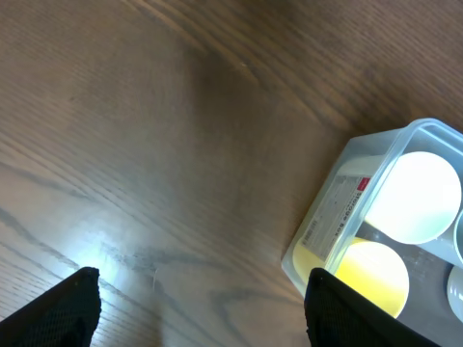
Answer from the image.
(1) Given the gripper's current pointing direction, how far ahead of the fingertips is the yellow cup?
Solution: 12.4 centimeters.
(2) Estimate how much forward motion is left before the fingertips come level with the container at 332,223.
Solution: 15.3 centimeters.
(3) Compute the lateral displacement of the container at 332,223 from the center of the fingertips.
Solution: Right by 11.6 centimeters.
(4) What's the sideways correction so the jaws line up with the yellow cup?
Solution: Right by 14.4 centimeters.
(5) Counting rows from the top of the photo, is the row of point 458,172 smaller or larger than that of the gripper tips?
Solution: Smaller.
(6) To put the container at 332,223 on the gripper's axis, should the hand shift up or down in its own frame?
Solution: Down.
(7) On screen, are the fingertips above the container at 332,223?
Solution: No.
